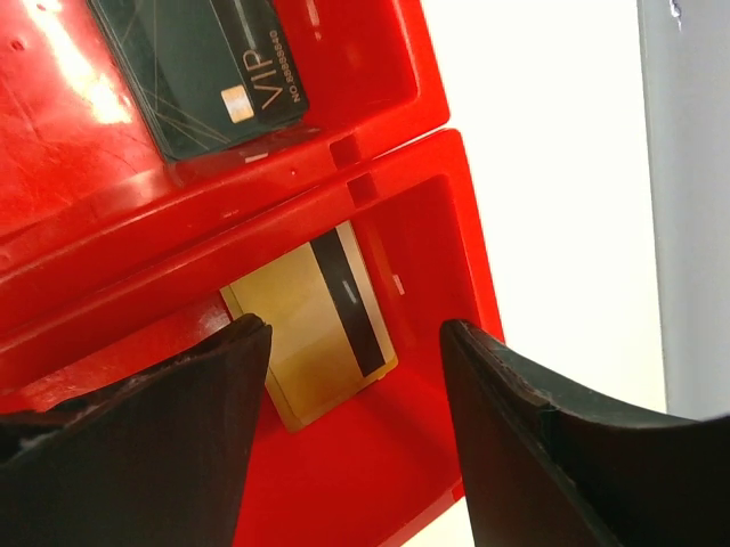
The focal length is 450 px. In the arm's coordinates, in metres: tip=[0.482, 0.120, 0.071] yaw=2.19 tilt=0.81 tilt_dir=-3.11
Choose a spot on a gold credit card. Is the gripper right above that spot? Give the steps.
Gold credit card: at (331, 342)
Where the gripper would land: (313, 297)
Gap right in the picture ≈ 0.007 m
Gap up in the picture ≈ -0.021 m
Picture right, in the arm's axes = (cos(yaw), sin(yaw)) = (cos(2.19), sin(2.19)) = (-0.580, 0.814)
Picture up, in the arm's axes = (-sin(yaw), cos(yaw)) = (-0.814, -0.580)
Move = gap right · picture right + gap up · picture up = 0.007 · (-0.580, 0.814) + (-0.021) · (-0.814, -0.580) = (0.013, 0.018) m
Target = tip + move = (0.482, 0.120) + (0.013, 0.018) = (0.495, 0.138) m
Distance to move = √(0.013² + 0.018²) = 0.022 m
Lined up (within 0.02 m)? 0.022 ≥ 0.02, so no
